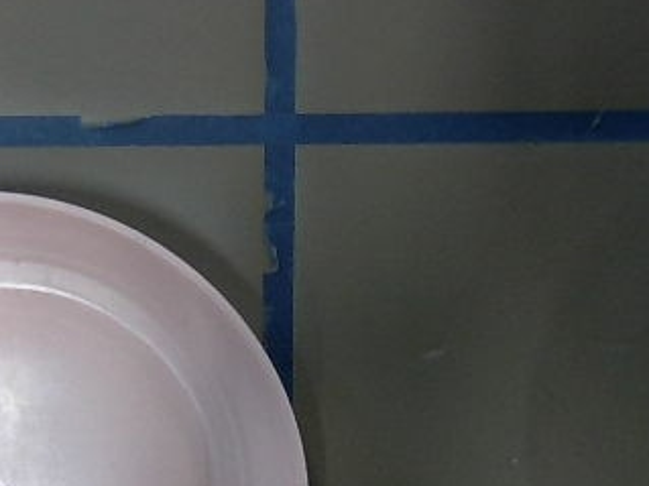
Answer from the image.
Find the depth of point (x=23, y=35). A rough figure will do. 30 centimetres
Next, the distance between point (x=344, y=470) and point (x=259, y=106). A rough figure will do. 13 centimetres
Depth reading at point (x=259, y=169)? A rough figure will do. 31 centimetres
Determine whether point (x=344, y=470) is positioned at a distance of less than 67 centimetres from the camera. Yes
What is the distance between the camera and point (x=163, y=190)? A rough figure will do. 31 centimetres
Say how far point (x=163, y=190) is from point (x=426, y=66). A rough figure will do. 9 centimetres
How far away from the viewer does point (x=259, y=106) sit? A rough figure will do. 31 centimetres
